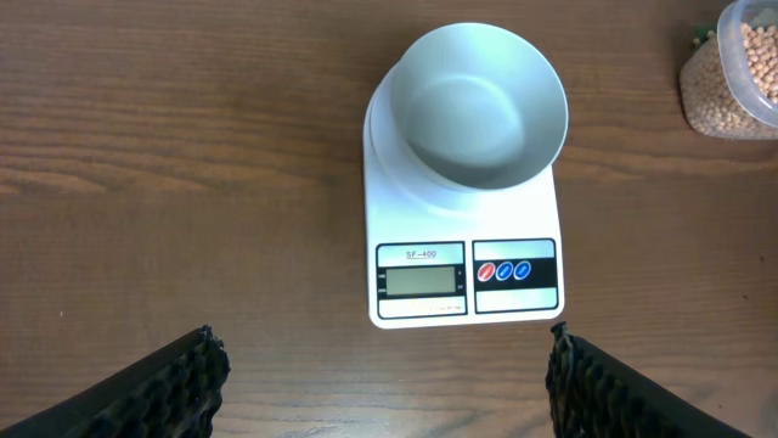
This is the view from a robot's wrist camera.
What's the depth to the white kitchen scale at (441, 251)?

296 millimeters

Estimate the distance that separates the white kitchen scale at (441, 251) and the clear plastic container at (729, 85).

261 millimeters

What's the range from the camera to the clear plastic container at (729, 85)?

306 millimeters

